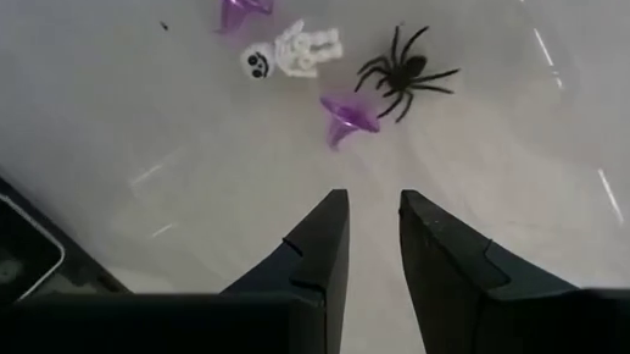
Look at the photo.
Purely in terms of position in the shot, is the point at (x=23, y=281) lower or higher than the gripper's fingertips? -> Lower
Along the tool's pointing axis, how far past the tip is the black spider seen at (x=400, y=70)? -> About 4.8 centimeters
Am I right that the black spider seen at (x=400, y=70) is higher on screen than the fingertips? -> Yes
